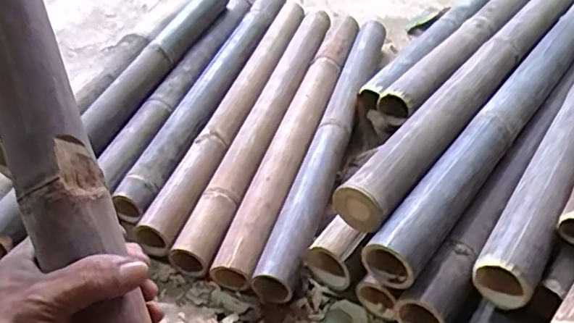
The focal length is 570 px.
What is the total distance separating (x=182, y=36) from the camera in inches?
39.91

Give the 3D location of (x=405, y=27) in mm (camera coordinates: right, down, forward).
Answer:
(255, -288, 1222)

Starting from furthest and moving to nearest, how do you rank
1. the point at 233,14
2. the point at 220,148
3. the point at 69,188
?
1. the point at 233,14
2. the point at 220,148
3. the point at 69,188

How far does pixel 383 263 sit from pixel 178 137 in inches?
15.00

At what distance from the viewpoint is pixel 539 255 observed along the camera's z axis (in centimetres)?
59.7

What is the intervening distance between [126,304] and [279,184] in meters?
0.449

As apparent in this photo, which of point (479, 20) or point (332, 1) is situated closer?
point (479, 20)

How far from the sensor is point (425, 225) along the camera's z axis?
61.9cm

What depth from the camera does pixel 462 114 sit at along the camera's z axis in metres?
0.770

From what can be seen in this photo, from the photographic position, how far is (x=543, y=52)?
0.930 metres

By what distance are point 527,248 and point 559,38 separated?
1.774 ft

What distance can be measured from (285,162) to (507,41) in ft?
1.420

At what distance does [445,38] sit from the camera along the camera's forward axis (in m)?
1.035

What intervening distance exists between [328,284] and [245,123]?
0.298m

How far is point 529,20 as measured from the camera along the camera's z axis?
1.010m

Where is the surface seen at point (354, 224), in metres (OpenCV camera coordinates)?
(0.077, 0.072, 0.655)

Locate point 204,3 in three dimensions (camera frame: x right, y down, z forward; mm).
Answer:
(-156, -298, 1074)

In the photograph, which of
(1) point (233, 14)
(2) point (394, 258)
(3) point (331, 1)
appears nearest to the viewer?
(2) point (394, 258)

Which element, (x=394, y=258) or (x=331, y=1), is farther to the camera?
(x=331, y=1)

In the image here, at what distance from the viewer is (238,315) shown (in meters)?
0.686

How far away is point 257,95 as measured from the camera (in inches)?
36.93

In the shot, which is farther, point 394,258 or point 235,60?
point 235,60

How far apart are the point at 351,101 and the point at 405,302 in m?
0.401
